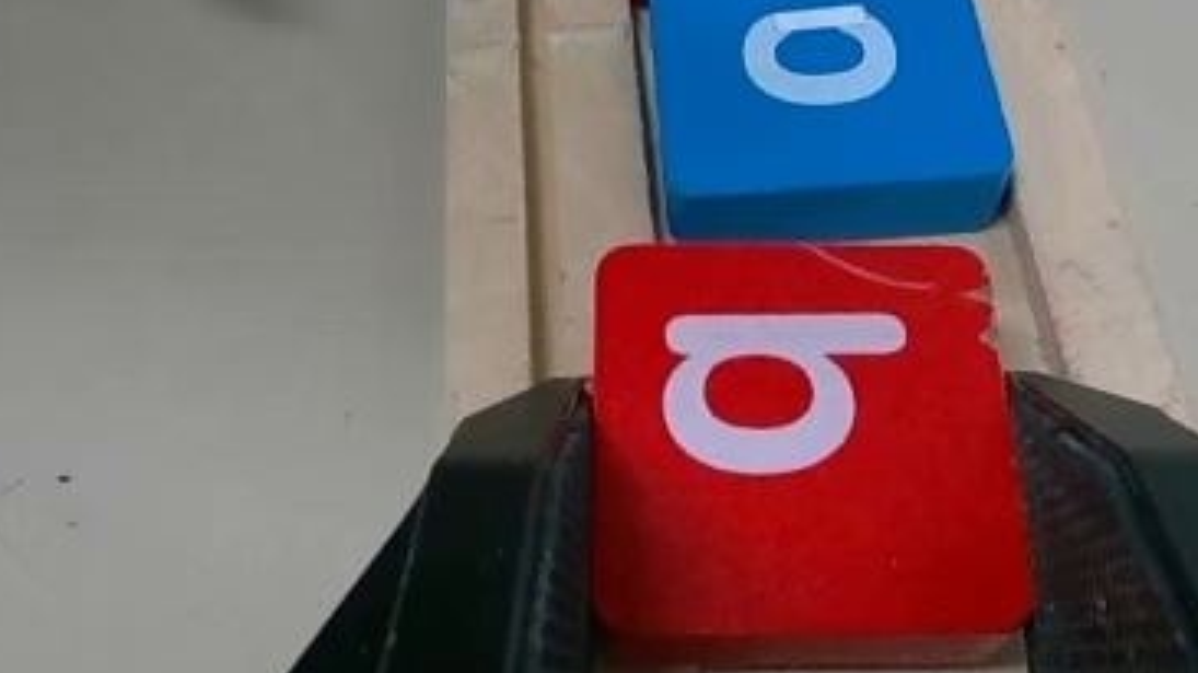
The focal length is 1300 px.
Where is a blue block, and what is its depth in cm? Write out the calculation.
Position in the image: (828, 96)
Edges: (654, 101), (992, 78)
Apparent span = √((992 − 654)² + (101 − 78)²) = 339 px
True span ≈ 3.0 cm
Distance from the camera = focal length × true span ÷ apparent span = 1300 × 3.0 ÷ 339 = 11.5 cm
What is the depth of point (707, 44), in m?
0.12
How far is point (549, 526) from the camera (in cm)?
7.5
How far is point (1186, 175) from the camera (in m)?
0.12
